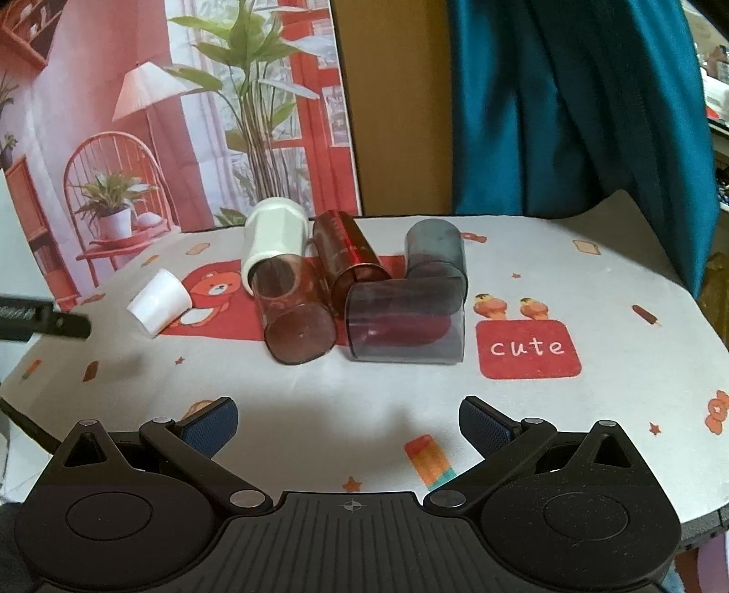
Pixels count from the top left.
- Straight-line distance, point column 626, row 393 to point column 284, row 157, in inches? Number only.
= 29.4
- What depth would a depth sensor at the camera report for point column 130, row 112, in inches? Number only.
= 23.0
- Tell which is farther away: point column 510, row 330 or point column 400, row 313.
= point column 510, row 330
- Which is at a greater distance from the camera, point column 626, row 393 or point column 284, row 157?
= point column 284, row 157
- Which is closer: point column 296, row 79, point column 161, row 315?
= point column 161, row 315
